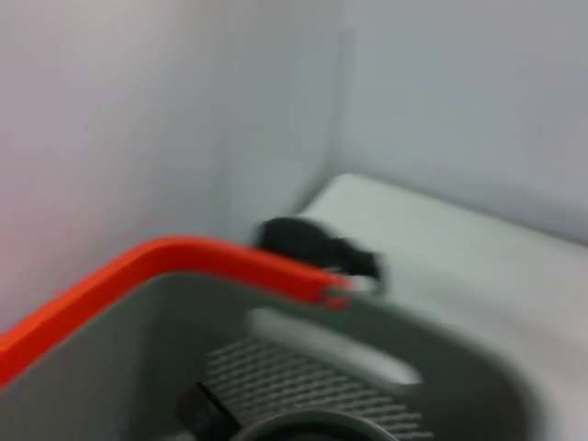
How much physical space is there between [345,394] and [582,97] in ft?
1.696

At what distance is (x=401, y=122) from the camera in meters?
0.806

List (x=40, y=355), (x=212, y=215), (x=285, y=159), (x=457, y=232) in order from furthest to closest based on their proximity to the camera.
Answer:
(x=457, y=232), (x=285, y=159), (x=212, y=215), (x=40, y=355)

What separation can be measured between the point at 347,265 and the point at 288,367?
0.134 meters

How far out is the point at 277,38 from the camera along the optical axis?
1.802 feet

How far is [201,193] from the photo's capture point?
1.604ft

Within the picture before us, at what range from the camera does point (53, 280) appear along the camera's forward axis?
0.349 metres

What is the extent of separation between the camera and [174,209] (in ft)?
1.489

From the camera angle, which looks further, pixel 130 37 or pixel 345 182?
pixel 345 182

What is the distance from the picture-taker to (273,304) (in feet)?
1.210

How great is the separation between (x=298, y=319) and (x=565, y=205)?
1.781 feet

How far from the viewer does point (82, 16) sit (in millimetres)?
310

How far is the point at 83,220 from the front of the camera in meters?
0.358

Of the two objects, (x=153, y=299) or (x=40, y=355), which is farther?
(x=153, y=299)

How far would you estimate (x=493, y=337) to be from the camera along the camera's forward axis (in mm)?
596

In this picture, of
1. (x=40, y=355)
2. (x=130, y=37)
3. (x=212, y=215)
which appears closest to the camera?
(x=40, y=355)

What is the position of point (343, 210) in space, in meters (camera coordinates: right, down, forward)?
(0.077, -0.018, 0.773)

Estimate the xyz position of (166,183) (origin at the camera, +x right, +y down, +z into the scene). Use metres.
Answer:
(-0.093, -0.031, 0.432)

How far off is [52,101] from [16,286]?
0.351 ft

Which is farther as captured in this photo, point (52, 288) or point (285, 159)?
point (285, 159)

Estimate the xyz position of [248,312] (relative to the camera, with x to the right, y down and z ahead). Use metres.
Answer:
(-0.027, 0.061, 0.381)

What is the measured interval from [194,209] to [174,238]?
119mm

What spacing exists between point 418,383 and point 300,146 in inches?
16.19
